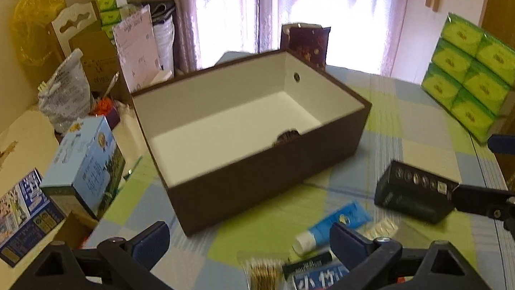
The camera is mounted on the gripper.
What horizontal direction, left or right, takes the black carton seen at (413,195) to the brown box seen at (270,177) in this picture?
Answer: left
To get to the blue carton seen at (86,163) in this view, which way must the blister strip slide, left or right?
Answer: left
Is the blue carton seen at (86,163) positioned nearer to the camera than the brown box seen at (270,177), or farther away from it? Answer with closer or farther.
Answer: farther
Compared with 90 centimeters, is the brown box seen at (270,177) narrower? Answer yes or no.
Answer: Yes
The blister strip stays where it is. Does the brown box seen at (270,177) need to move up or down in the image to get there?
Answer: down
Is the blue carton seen at (86,163) closer to the camera or farther from it than the black carton seen at (413,195)?
Answer: farther
does moving the blue carton seen at (86,163) to the blister strip mean bringing it closer to the camera or farther from the camera?
Answer: closer
In the image, does the blue carton seen at (86,163) appear up or down from the blister strip?
Answer: up
